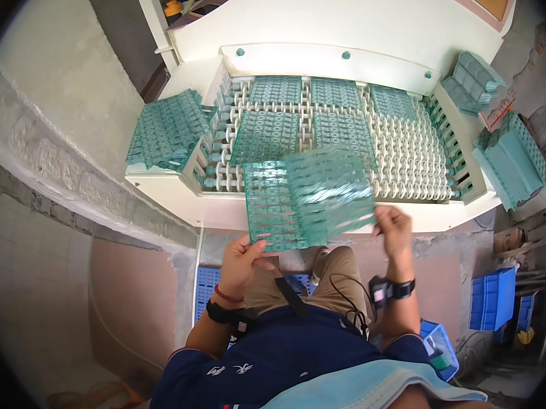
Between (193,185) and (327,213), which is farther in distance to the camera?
(193,185)

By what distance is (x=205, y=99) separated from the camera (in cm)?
42.9

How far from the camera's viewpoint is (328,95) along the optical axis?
1.728 ft

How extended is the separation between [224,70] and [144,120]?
29.5 cm

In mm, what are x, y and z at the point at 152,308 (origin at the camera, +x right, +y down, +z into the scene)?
(-850, 737, 1168)

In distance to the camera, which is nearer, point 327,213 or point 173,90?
point 327,213

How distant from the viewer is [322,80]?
1.833 feet

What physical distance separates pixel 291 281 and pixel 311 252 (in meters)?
0.219

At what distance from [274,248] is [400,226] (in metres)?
0.233

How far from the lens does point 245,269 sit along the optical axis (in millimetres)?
351

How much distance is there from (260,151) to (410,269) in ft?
1.332

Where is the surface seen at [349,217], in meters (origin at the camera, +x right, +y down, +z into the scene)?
(0.139, 0.024, 0.366)

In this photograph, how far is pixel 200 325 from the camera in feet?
1.176

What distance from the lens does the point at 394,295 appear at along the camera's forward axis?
32.5 centimetres

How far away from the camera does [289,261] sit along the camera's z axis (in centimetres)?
127.9

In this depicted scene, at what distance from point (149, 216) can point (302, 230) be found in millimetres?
742

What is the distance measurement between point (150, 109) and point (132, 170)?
158mm

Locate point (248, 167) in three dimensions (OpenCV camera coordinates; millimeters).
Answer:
(-47, -70, 389)

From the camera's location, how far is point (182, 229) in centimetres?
113.0

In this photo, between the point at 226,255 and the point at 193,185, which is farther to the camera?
the point at 193,185

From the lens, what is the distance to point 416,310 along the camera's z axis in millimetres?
316
